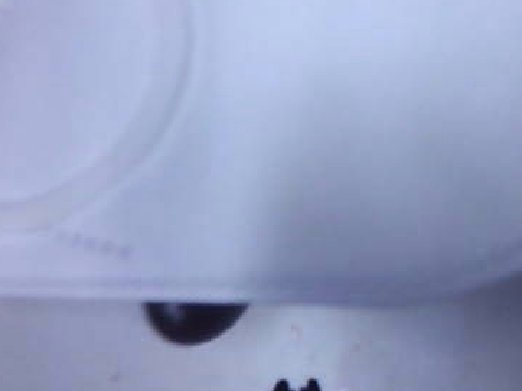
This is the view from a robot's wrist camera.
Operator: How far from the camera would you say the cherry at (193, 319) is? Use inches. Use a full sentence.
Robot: The distance between the lens and the cherry at (193, 319) is 4.3 in.
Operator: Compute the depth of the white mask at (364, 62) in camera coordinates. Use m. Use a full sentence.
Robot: In this image, the depth of the white mask at (364, 62) is roughly 0.117 m.
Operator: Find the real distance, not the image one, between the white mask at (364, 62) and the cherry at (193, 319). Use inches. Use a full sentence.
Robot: Measured in 3D, the distance from the white mask at (364, 62) to the cherry at (193, 319) is 2.1 in.
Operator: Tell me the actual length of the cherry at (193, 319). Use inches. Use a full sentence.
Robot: The overall length of the cherry at (193, 319) works out to 0.5 in.
